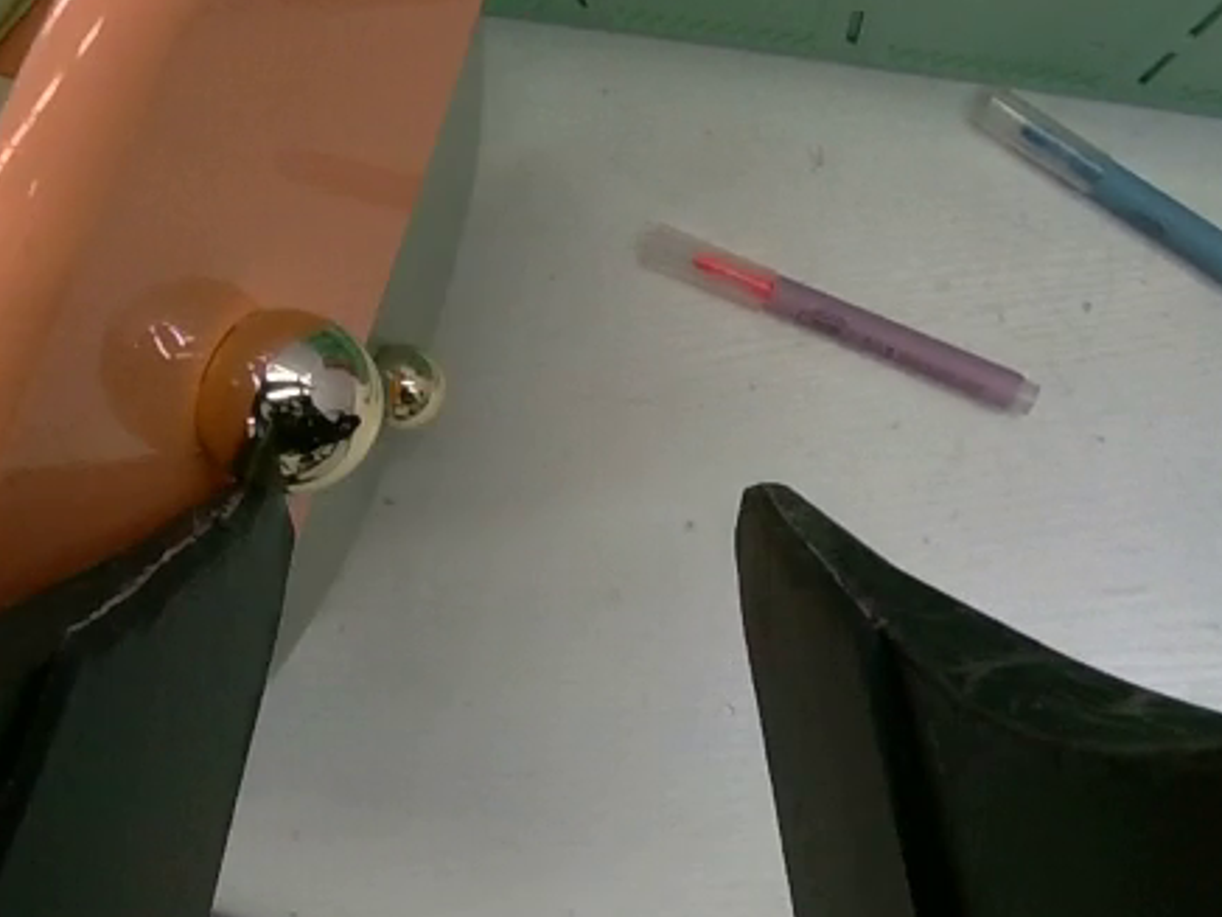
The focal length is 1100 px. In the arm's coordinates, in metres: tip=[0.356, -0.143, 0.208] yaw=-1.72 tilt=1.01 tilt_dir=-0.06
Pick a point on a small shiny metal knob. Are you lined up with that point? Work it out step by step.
Small shiny metal knob: at (301, 399)
Going straight down, the gripper lands at: (626, 509)
Gap right in the image: about -0.020 m
Gap up in the image: about 0.012 m
Image right, in the arm's axes = (cos(yaw), sin(yaw)) = (cos(-1.72), sin(-1.72)) = (-0.149, -0.989)
Image up, in the arm's axes = (-sin(yaw), cos(yaw)) = (0.989, -0.149)
Move = gap right * image right + gap up * image up = -0.020 * (-0.149, -0.989) + 0.012 * (0.989, -0.149) = (0.015, 0.018) m
New position = tip + move = (0.356, -0.143) + (0.015, 0.018) = (0.371, -0.125) m
Distance to move = sqrt(0.015^2 + 0.018^2) = 0.023 m
Lined up (within 0.02 m)? 0.023 >= 0.02, so no
